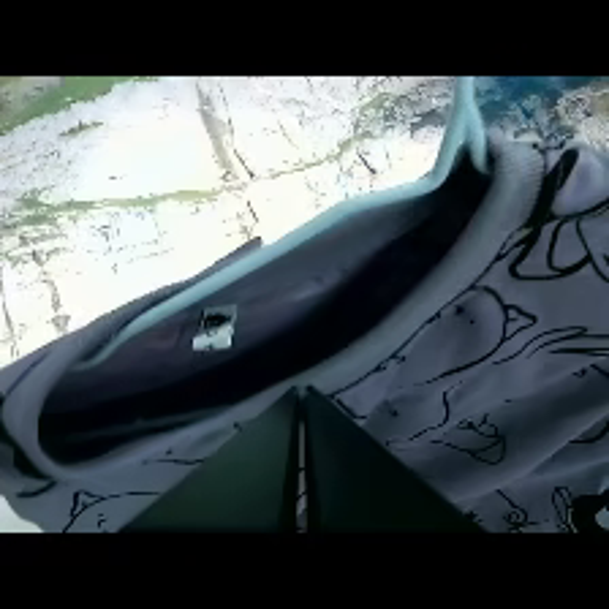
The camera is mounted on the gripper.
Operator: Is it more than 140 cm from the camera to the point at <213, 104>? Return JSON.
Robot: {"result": false}
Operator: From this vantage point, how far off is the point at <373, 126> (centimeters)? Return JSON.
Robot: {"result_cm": 85.6}
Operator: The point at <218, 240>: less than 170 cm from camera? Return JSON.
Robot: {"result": true}
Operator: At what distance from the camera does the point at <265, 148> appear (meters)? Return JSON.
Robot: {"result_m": 0.826}
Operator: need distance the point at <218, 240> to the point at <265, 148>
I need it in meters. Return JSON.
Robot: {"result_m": 0.148}
